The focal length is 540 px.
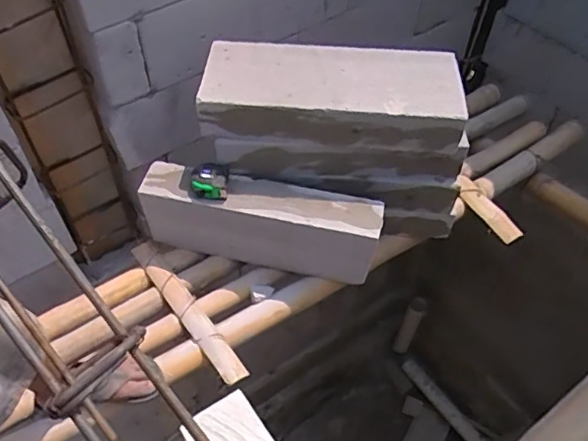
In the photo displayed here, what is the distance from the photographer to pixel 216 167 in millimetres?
1223

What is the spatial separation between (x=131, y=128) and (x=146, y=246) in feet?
0.981

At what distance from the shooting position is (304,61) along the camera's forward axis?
1.204 metres

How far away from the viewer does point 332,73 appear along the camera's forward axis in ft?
3.792

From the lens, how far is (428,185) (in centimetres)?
127.7

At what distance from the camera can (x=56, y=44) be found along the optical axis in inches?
46.53

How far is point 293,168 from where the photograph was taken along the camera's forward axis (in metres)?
1.219

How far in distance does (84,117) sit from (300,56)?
1.889 feet

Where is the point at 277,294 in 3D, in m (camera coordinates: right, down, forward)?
(-0.039, 0.181, 1.321)

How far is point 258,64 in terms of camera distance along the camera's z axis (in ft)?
3.893

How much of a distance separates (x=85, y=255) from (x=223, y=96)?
0.817 m

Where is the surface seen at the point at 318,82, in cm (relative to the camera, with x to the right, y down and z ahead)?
(5.0, -28.8, 114.0)

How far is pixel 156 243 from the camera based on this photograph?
1.366 meters

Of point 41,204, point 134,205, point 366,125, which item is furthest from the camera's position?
point 134,205

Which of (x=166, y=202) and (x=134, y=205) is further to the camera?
(x=134, y=205)

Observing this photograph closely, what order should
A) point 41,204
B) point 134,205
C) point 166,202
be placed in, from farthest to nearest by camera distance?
point 134,205 > point 41,204 > point 166,202

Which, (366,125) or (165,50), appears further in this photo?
(165,50)

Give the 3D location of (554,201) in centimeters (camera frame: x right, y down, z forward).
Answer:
(75.4, -5.6, 163.3)

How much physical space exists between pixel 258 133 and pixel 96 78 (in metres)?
0.426

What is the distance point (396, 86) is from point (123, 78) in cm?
62.1

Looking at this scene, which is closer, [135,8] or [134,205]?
[135,8]

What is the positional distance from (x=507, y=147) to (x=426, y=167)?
586mm

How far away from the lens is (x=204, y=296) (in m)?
1.278
